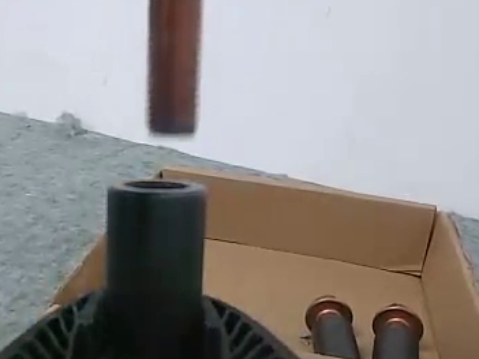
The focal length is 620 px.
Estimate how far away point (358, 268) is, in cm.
35.2
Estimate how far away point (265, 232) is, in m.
0.367
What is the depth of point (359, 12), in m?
0.431
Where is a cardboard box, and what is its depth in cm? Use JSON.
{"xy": [289, 243], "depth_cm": 36.6}
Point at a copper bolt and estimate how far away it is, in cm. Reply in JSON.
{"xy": [329, 317], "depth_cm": 27.8}
